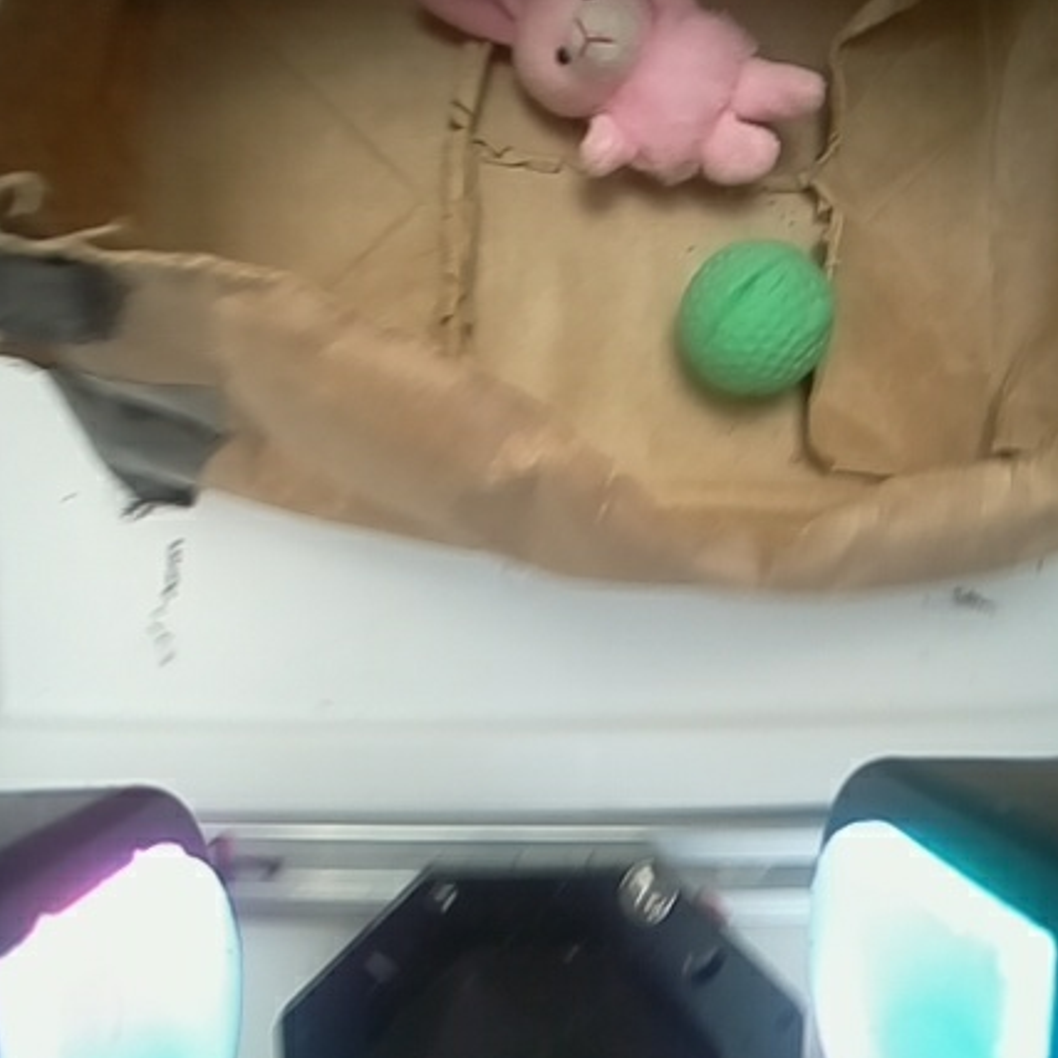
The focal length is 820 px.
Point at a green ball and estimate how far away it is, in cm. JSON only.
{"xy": [756, 315], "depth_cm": 20.6}
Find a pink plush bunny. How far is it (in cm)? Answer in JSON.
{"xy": [623, 55], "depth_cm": 20.0}
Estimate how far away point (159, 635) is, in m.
0.24
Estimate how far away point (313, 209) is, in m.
0.23
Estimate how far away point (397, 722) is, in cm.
24.1
